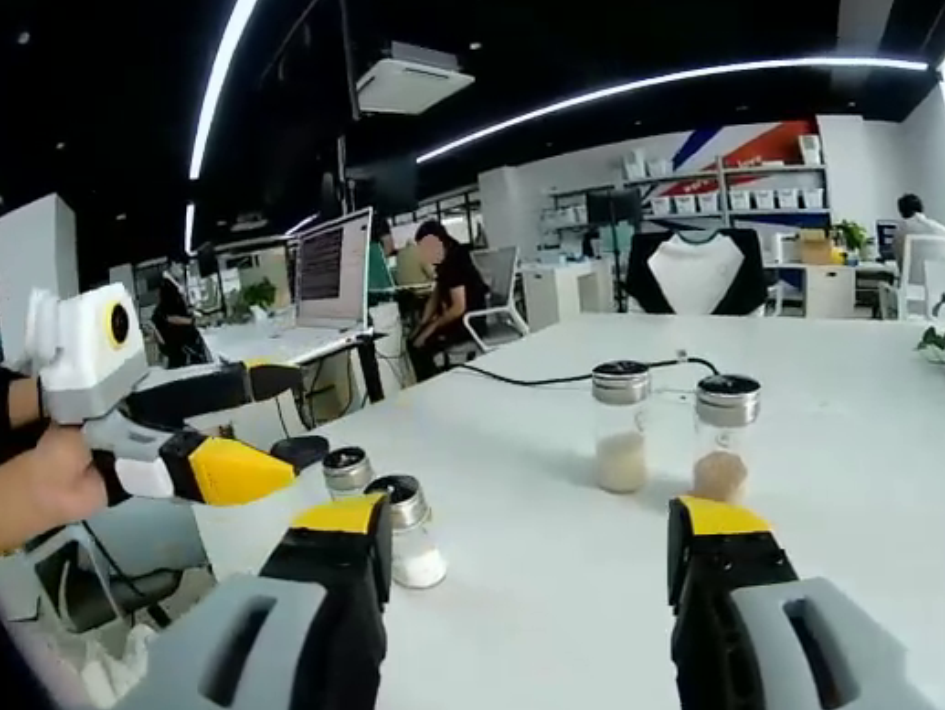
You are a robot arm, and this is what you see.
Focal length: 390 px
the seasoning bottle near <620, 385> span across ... 4.5 centimeters.
